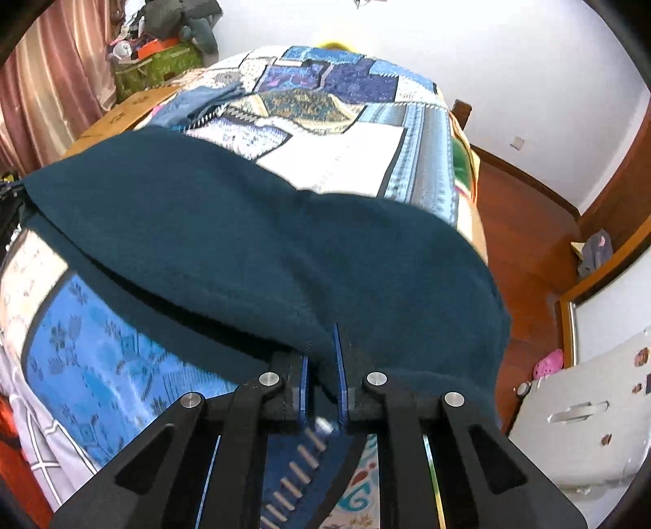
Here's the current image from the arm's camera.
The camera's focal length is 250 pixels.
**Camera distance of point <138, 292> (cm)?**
13.1 centimeters

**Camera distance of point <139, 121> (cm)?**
55.9 centimeters

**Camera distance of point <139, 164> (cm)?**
21.7 centimeters

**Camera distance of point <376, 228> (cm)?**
18.3 centimeters

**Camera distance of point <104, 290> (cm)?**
13.0 centimeters

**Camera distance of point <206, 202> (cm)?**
18.3 centimeters

